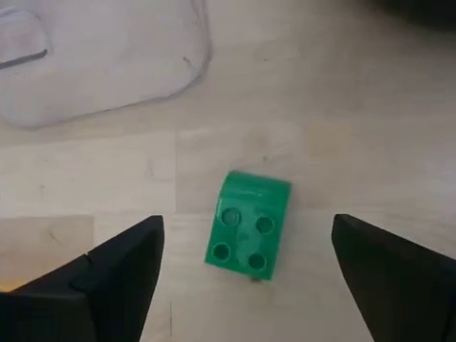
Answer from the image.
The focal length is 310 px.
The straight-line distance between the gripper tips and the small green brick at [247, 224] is 1.6 in.
